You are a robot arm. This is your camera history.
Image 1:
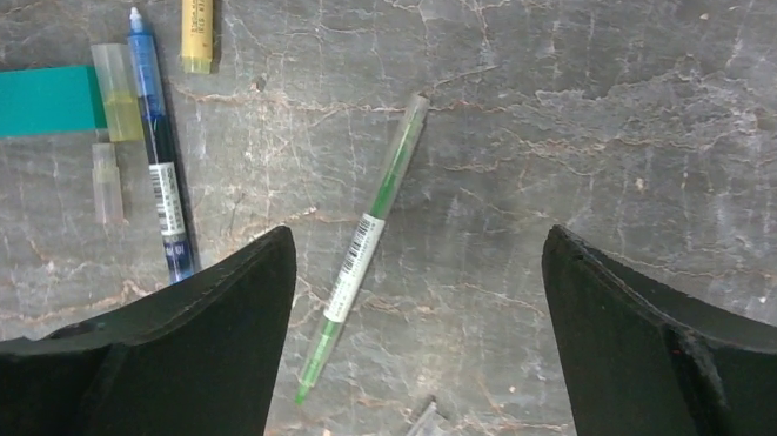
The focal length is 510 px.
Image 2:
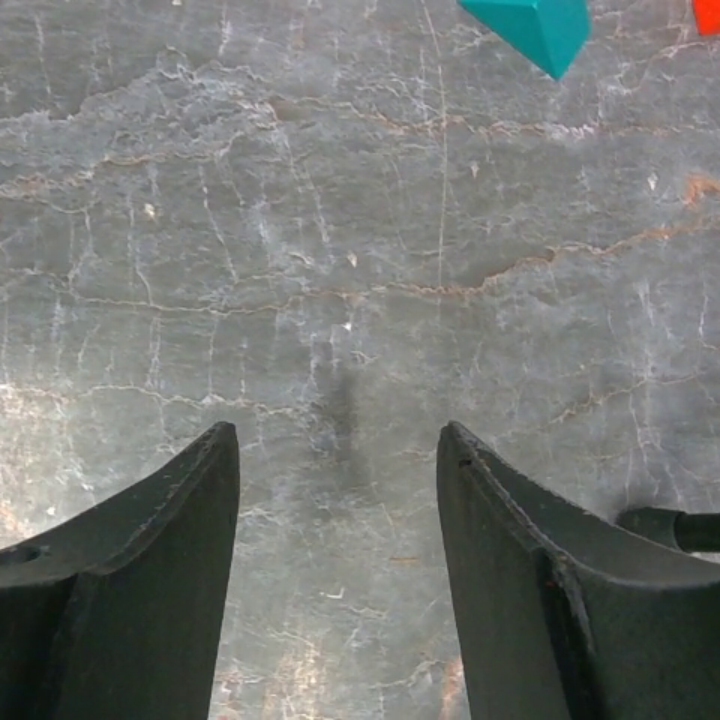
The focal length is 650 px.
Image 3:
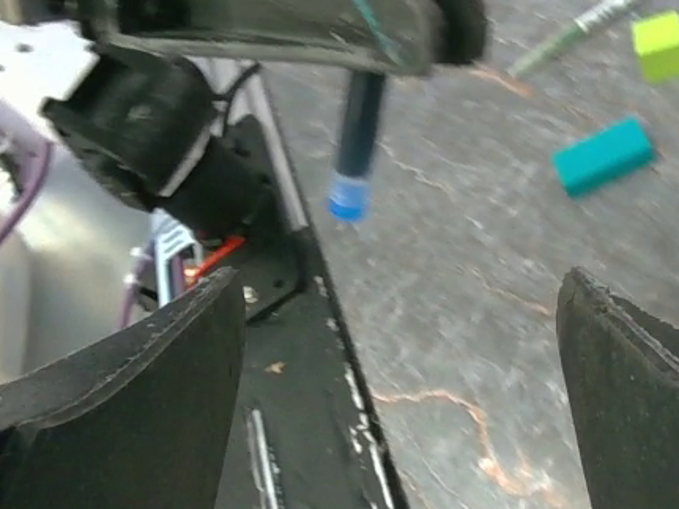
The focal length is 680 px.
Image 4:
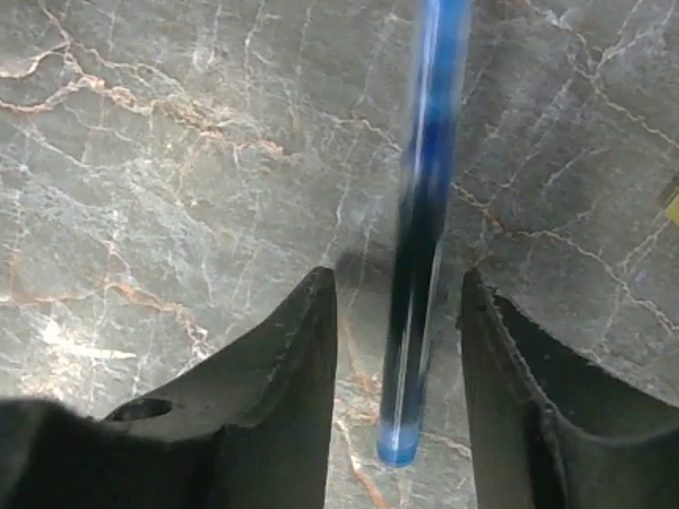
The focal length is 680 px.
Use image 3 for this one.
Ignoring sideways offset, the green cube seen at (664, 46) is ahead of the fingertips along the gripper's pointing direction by 21.5cm.
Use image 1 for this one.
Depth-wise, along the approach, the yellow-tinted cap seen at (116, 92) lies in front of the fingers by 7.2cm.
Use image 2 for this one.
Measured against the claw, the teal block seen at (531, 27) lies right.
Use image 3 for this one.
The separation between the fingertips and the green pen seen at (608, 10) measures 33.6cm.
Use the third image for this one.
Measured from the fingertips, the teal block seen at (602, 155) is 24.0cm away.
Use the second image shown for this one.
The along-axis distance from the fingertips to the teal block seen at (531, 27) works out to 15.7cm.
